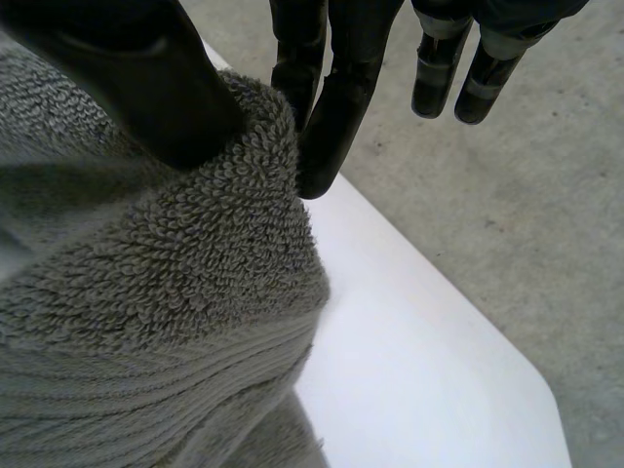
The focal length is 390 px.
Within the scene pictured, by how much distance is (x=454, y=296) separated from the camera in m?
0.569

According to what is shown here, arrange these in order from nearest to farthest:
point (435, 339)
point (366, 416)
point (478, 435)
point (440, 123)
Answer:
point (366, 416)
point (478, 435)
point (435, 339)
point (440, 123)

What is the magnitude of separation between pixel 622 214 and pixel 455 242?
8.18 inches

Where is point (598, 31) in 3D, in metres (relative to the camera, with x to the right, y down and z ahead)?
(0.348, -0.240, 0.458)

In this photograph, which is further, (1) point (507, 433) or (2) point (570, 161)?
(2) point (570, 161)

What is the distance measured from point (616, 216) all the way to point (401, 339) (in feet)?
1.133

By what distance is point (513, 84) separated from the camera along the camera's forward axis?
0.506 m

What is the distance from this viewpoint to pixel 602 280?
519 millimetres

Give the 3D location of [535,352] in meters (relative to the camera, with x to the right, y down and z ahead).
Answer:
(0.344, 0.184, 0.578)

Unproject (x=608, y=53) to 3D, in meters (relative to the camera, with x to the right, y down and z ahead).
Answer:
(0.362, -0.214, 0.459)

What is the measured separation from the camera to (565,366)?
56.5 cm

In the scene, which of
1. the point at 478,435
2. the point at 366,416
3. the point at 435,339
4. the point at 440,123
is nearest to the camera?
the point at 366,416

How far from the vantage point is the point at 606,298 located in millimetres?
522

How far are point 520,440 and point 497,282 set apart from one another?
0.234m

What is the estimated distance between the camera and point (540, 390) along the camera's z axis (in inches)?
20.92

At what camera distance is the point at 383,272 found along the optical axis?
48.4 centimetres

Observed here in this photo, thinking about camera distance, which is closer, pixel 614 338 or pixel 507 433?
pixel 507 433

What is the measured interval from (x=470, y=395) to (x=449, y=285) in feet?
0.702

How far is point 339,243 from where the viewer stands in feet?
1.539

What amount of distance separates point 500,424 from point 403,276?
7.78 inches

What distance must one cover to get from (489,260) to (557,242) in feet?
0.298

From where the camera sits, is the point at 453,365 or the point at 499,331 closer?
the point at 453,365

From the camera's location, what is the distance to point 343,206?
0.551m
